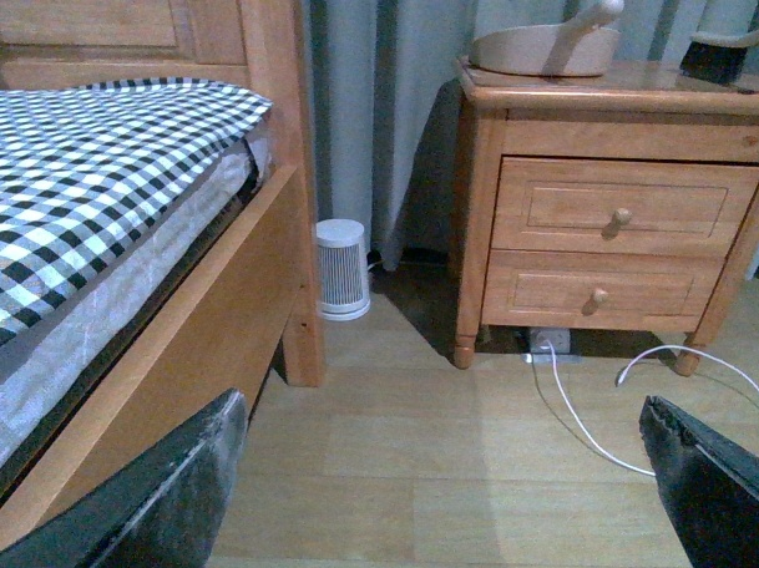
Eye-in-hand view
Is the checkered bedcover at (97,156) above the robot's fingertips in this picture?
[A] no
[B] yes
B

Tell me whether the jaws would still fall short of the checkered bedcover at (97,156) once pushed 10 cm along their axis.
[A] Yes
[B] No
A

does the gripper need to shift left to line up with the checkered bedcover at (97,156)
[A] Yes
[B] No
A

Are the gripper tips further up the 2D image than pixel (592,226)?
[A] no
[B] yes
A

